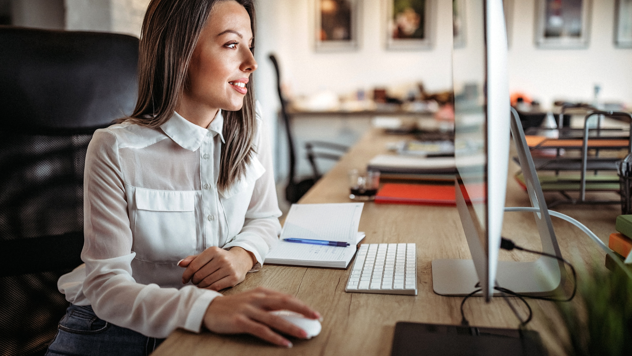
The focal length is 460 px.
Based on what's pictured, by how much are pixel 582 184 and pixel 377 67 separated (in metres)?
4.26

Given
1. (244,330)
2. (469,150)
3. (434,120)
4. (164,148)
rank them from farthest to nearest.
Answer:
(434,120) → (164,148) → (469,150) → (244,330)

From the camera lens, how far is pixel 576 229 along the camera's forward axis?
1.03 metres

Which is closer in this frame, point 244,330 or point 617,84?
point 244,330

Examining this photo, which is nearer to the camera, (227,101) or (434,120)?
(227,101)

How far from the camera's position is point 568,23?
4844 mm

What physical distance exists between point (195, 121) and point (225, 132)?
76 mm

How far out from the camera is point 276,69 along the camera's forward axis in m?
2.11

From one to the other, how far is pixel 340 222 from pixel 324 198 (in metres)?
0.37

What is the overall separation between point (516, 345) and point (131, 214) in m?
0.71

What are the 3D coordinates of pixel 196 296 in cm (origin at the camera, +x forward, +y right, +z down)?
(65, -17, 17)

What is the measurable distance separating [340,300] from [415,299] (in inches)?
4.7

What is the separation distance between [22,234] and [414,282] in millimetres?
852

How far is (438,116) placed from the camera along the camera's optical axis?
12.3 feet

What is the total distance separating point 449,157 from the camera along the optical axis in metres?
1.86

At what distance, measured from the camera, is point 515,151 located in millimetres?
2090

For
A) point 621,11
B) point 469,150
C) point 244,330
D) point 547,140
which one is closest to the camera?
point 244,330

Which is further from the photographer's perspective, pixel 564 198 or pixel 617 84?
pixel 617 84

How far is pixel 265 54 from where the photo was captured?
176 inches

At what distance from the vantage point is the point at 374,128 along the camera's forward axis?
3613 mm

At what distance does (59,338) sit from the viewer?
0.86 m

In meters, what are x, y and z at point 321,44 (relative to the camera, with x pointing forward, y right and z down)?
(5.23, 0.06, -1.54)

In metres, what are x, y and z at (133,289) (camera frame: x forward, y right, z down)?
(0.71, -0.28, 0.17)
